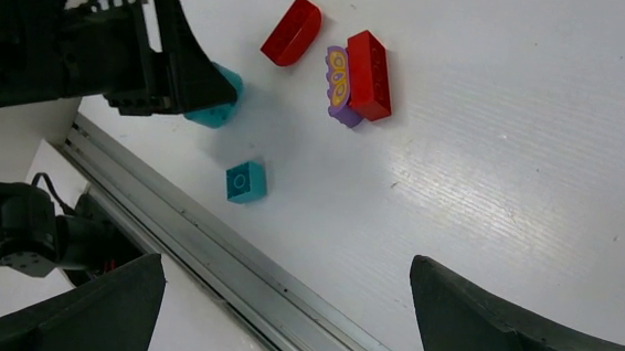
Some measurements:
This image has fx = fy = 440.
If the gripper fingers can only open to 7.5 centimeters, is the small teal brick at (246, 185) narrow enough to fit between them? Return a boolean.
true
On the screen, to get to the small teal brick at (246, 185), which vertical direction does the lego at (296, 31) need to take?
down
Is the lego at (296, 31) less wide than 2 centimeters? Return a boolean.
false
